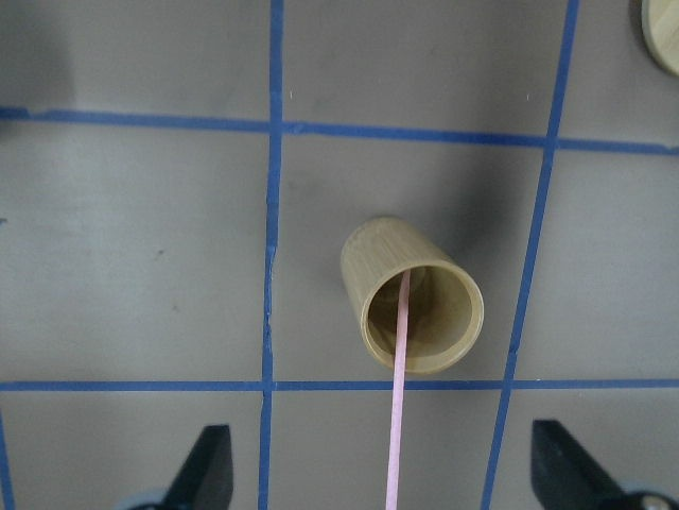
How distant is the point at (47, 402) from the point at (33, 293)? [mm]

105mm.

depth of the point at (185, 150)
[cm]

39.8cm.

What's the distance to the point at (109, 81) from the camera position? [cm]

37.8cm.

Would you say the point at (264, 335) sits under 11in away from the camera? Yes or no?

No.

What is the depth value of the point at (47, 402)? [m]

0.447m.

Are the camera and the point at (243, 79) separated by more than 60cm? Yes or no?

No.

